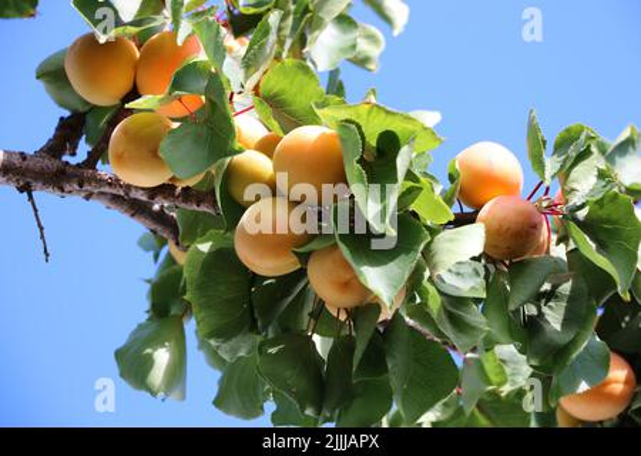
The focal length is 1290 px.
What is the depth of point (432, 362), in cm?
72.1
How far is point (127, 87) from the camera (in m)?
0.811
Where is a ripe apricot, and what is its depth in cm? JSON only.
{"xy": [164, 70], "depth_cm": 78.6}
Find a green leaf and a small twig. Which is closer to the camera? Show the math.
Green leaf: pixel (381, 124), depth ≈ 64.7 cm
Small twig: pixel (37, 220), depth ≈ 78.6 cm
Compare the depths: 64.7 < 78.6
Closer to the camera: green leaf
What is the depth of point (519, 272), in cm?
70.5
